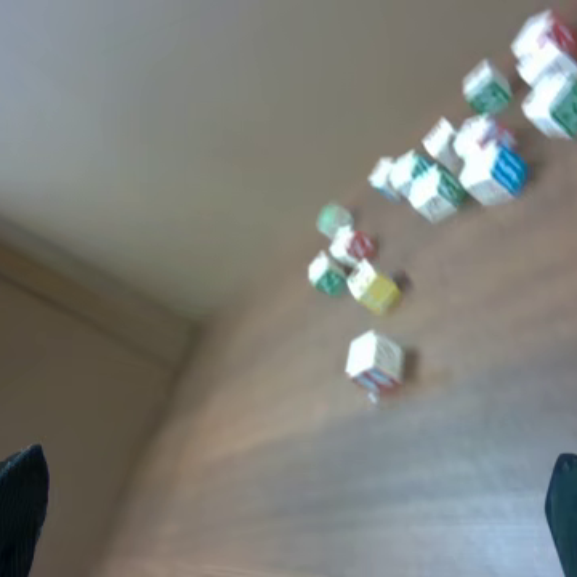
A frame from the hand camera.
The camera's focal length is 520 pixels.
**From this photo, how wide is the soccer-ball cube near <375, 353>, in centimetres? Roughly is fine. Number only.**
5

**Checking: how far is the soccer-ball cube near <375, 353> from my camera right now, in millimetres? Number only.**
385

